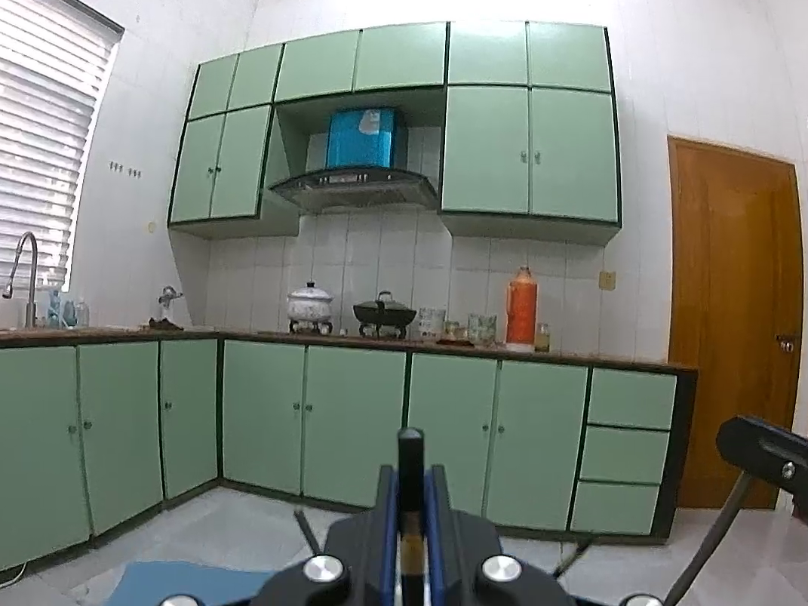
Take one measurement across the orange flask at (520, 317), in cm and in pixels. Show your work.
Physical size ≈ 35.5 cm
Opposite edges: (519, 350), (523, 266)
Apparent size = √((523 − 519)² + (350 − 266)²) = 84 px
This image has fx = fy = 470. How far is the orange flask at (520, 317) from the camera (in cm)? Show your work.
Depth = focal length × physical size ÷ apparent size = 470 × 35.5 ÷ 84 = 198.6 cm
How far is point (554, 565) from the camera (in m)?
1.603
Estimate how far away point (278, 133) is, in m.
2.205
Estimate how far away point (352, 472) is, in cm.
200.8
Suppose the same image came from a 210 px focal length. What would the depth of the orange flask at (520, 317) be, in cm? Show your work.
Depth = focal length × physical size ÷ apparent size = 210 × 35.5 ÷ 84 = 88.8 cm
